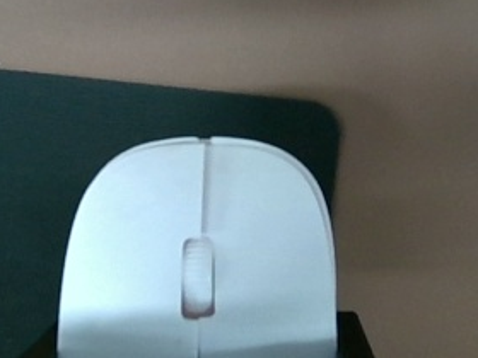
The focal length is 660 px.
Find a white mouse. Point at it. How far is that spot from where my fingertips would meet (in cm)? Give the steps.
Where the fingertips would meet: pixel (206, 342), depth ≈ 16.4 cm
White mouse: pixel (198, 319), depth ≈ 14.2 cm
Ahead = object depth - fingertip depth = 14.2 - 16.4 = -2.2 cm
Right of the fingertips ≈ 0.0 cm
Down from the fingertips ≈ -1.3 cm
Distance = √(ahead² + right² + down²) = √((-2.2)² + 0.0² + (-1.3)²) = 2.6 cm
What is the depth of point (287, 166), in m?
0.15
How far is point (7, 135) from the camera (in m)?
0.23
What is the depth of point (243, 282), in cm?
14.3
